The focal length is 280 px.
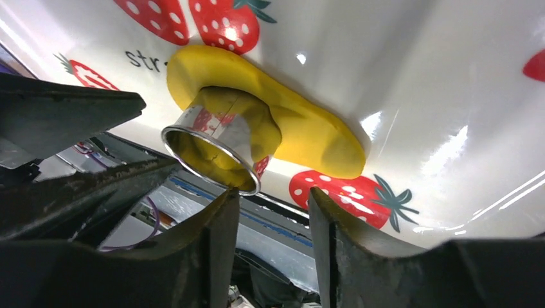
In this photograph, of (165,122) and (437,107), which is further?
(165,122)

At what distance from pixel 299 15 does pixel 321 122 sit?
1.94 inches

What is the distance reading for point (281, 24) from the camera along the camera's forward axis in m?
0.100

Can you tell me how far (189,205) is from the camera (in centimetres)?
48.6

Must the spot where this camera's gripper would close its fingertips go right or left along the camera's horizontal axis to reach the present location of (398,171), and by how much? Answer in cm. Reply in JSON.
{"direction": "right", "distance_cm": 6.3}

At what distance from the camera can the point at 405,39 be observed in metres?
0.084

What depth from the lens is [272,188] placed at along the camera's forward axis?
239mm

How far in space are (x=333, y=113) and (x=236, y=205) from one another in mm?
67

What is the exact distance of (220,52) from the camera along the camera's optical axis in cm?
12.3

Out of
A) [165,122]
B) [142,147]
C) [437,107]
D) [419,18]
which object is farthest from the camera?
[142,147]

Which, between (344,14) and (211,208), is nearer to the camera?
(344,14)

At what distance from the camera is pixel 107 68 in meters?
0.191

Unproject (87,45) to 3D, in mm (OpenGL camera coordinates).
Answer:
(-121, 72, -177)

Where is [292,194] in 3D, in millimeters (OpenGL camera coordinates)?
(13, -29, -219)

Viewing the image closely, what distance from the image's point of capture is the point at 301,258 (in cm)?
43.3

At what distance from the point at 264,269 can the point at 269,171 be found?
1.902 ft

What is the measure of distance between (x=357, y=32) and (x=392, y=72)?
0.019 metres

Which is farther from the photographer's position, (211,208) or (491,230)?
(491,230)

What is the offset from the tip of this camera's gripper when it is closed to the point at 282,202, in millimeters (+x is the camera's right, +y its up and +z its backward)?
(8, -24, -114)

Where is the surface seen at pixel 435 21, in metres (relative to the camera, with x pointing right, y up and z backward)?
(0.045, 0.038, -0.077)

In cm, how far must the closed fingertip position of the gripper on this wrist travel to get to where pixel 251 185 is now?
1.5

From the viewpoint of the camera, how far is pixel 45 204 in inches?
3.76

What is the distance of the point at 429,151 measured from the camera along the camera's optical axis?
119mm

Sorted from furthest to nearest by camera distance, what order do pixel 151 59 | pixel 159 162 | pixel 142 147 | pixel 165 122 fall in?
pixel 142 147
pixel 165 122
pixel 151 59
pixel 159 162

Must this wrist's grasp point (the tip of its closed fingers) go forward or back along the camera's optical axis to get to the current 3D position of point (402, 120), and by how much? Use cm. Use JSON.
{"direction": "back", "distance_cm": 3.7}

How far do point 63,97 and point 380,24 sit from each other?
13.6 centimetres

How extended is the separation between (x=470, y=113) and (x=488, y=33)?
30 millimetres
